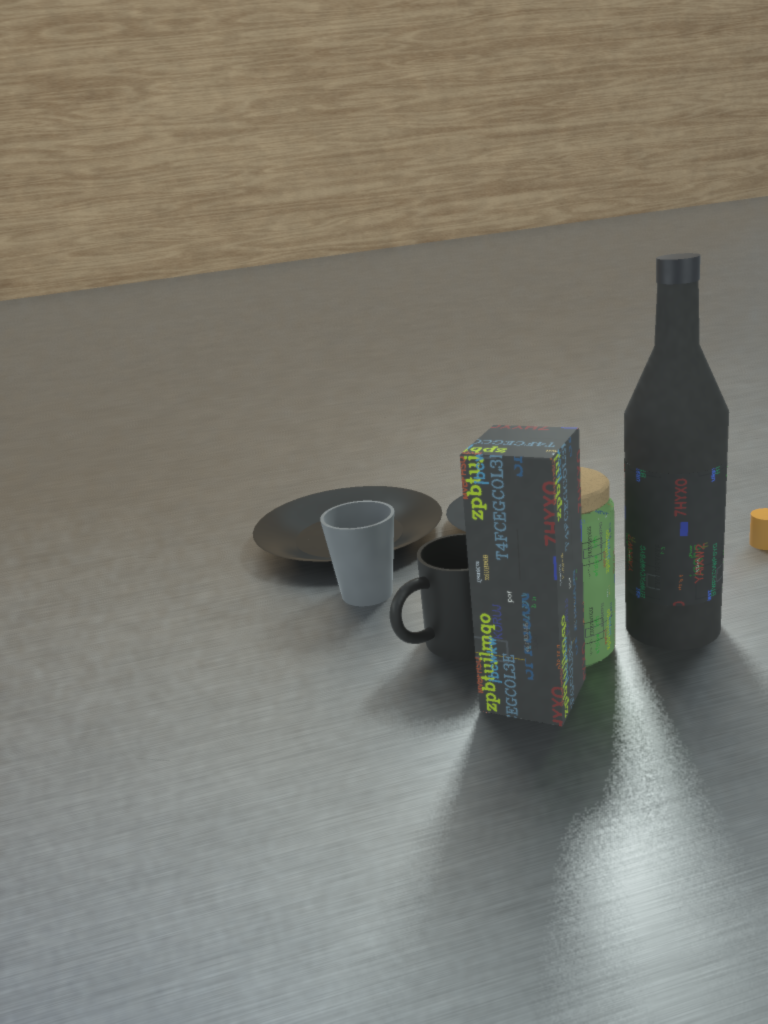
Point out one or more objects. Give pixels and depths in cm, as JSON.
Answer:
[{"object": "plate", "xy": [305, 530], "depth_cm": 101.5}, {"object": "box", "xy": [526, 569], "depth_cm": 59.8}]

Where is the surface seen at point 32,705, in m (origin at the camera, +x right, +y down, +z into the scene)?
(-0.291, 0.160, 0.738)

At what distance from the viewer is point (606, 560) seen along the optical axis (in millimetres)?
672

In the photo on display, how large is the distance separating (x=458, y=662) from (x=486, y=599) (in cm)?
12.4

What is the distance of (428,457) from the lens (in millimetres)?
1221

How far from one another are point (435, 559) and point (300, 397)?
90.4cm

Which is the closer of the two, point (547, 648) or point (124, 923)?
point (124, 923)

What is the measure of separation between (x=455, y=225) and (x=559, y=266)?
1.320 metres

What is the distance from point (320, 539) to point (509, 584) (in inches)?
16.11

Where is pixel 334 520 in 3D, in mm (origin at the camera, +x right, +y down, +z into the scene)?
(-47, 8, 851)

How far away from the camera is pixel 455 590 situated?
70.6 centimetres

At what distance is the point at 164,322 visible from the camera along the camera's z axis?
2631mm

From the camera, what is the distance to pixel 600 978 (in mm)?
444

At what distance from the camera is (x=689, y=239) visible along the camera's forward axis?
10.230ft

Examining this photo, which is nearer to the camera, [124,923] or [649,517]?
[124,923]

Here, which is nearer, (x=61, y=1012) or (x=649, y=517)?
(x=61, y=1012)

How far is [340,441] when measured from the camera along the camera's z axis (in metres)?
1.334

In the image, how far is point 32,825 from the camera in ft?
1.960
